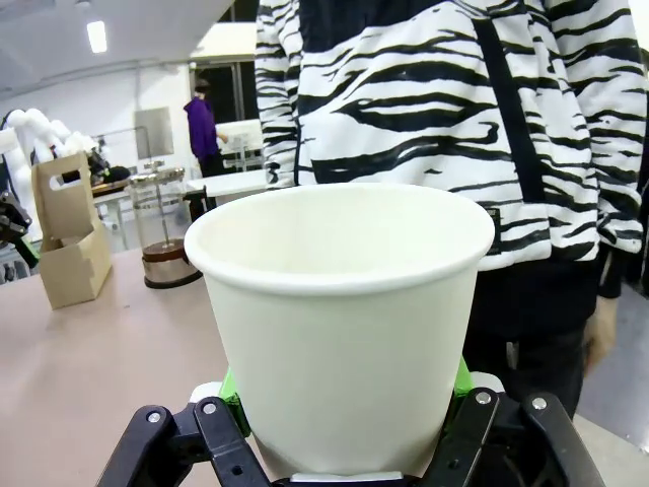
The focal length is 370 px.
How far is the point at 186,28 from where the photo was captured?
12.675 feet

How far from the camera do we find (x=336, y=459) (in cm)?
8.3

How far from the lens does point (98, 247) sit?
556mm

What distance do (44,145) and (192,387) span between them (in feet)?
7.174

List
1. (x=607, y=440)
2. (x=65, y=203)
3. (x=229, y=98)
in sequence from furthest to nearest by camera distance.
(x=229, y=98), (x=607, y=440), (x=65, y=203)

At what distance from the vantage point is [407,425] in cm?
8.0

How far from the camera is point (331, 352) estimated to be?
2.68 inches

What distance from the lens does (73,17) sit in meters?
2.456

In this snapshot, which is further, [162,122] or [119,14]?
[162,122]

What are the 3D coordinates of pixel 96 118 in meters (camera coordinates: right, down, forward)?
(-3.807, -2.230, 5.049)

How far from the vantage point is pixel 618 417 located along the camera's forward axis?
106.8 cm

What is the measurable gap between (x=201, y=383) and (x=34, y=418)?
174 mm

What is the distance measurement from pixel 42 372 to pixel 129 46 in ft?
17.404

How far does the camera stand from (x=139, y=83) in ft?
17.196

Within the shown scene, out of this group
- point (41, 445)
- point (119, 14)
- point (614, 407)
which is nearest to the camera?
point (41, 445)

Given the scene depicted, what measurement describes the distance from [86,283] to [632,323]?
8.213 ft

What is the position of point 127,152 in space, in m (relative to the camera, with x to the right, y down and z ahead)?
(-3.337, -1.673, 5.461)

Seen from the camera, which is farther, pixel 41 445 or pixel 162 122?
pixel 162 122

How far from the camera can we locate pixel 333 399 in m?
0.073

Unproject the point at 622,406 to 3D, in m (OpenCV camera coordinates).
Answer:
(1.283, 0.667, 1.111)

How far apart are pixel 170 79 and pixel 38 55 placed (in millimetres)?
2661

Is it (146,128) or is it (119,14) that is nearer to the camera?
(119,14)

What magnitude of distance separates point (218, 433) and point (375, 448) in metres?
0.040
